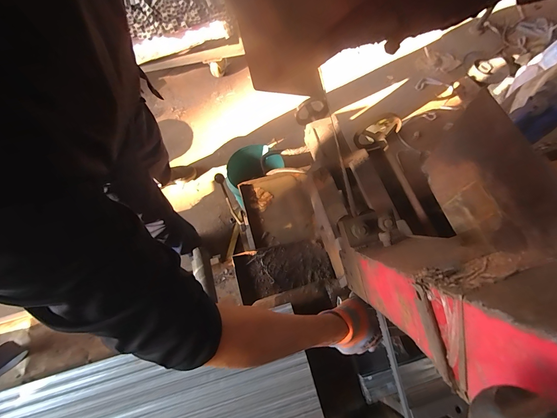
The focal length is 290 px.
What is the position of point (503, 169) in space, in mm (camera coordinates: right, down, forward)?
(448, -78, 568)

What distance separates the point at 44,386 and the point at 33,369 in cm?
26.2

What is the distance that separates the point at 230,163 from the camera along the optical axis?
1307 mm

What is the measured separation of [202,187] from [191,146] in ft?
0.985

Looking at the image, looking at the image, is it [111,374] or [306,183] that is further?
[306,183]

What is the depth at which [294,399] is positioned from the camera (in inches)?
22.27

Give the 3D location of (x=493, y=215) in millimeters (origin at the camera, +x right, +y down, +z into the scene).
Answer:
(463, 14, 617)

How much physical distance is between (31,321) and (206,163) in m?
1.049

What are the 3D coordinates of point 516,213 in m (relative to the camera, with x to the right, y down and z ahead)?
(0.465, 0.010, 0.558)

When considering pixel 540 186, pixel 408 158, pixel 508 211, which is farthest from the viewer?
pixel 408 158

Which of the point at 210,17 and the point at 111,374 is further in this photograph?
the point at 210,17

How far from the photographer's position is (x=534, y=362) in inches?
4.48

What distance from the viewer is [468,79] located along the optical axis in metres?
1.770

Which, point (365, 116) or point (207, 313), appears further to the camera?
point (365, 116)

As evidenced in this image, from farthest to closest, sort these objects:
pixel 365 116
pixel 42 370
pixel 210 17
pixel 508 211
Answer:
1. pixel 365 116
2. pixel 210 17
3. pixel 42 370
4. pixel 508 211

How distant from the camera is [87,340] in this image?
0.827 m

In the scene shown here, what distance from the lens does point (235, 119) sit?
182.1 cm

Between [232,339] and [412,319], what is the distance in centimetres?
23.0

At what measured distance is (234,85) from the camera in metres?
1.891

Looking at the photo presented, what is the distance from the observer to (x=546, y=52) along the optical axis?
1715 millimetres

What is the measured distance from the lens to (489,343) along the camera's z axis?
136mm

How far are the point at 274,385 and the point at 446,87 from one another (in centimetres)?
202.7

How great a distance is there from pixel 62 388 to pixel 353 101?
73.99 inches
